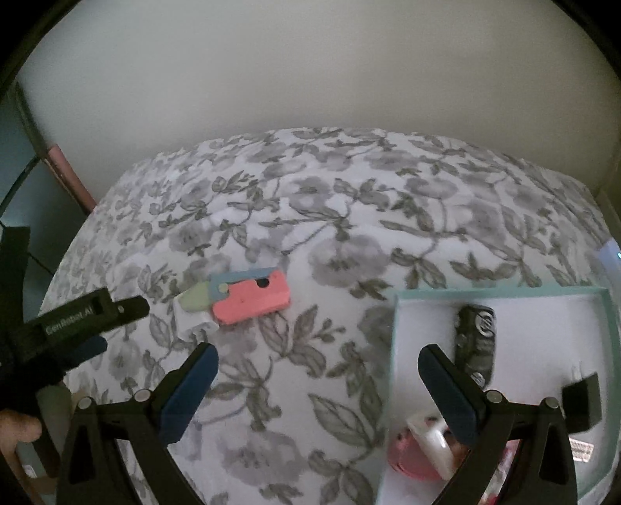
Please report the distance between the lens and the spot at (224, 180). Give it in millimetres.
Maybe 368mm.
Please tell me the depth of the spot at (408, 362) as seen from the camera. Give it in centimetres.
16.3cm, roughly.
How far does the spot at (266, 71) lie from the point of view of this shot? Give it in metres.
Maybe 0.373m.
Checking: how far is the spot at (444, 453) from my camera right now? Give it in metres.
Estimated at 0.086m.
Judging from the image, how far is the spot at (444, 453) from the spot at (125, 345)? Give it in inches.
It comes to 13.5in.
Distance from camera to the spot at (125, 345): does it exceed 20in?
no
